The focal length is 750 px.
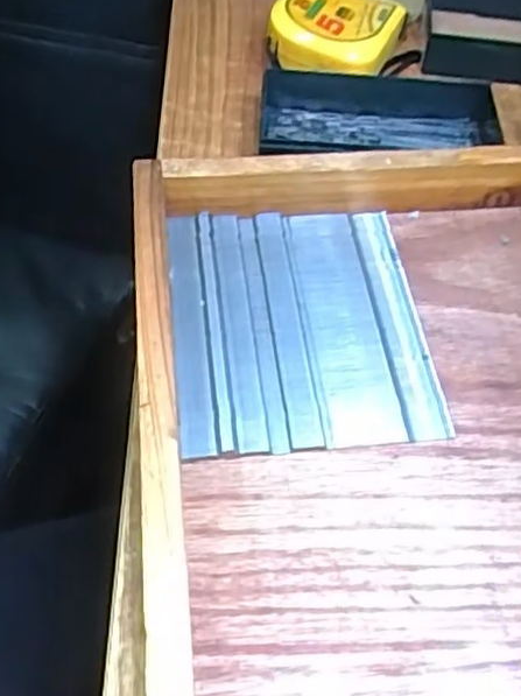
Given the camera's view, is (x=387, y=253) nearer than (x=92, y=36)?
Yes

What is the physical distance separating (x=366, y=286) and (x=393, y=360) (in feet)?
0.131

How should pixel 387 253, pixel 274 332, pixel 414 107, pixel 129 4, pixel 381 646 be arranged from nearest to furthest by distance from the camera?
pixel 381 646, pixel 274 332, pixel 387 253, pixel 414 107, pixel 129 4

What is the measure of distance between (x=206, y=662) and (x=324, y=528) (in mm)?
58

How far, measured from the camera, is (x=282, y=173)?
1.095ft

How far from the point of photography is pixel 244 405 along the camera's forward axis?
286 millimetres

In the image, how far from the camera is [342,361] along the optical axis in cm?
30.3

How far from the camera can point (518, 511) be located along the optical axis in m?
0.267

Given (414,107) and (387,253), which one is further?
(414,107)

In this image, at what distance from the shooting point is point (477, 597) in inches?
9.76

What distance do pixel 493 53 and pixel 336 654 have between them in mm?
347

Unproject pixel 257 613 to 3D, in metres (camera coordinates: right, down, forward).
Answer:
(-0.001, 0.085, 0.243)

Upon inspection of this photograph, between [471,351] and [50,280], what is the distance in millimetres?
564

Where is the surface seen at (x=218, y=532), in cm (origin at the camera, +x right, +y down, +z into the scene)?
(-1.4, 6.3, 25.9)

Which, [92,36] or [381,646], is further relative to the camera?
[92,36]

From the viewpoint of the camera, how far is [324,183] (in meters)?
0.342

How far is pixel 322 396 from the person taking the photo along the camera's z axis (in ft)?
0.962

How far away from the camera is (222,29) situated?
17.71 inches

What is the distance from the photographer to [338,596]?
24.7cm

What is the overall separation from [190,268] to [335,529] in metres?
0.131

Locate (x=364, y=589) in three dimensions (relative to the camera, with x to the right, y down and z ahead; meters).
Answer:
(0.034, 0.079, 0.248)

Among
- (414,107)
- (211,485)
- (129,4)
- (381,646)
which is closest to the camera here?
(381,646)

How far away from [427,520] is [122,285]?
58.5 centimetres
